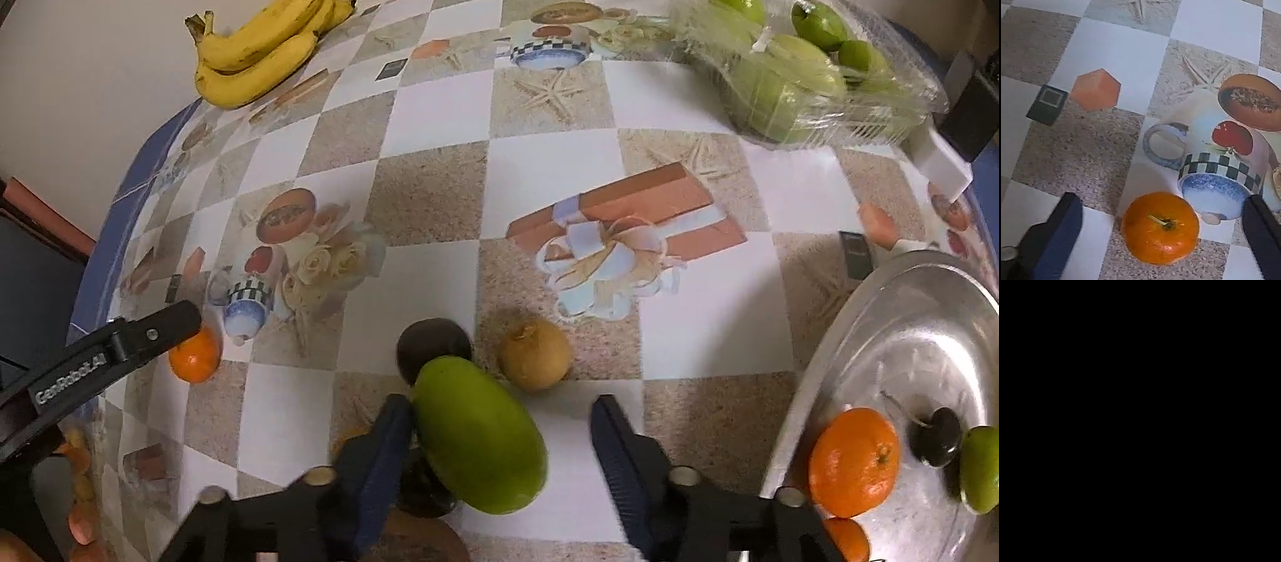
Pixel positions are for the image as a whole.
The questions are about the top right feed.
grip width for the small orange mandarin at (1160, 229) (cm):
3.6
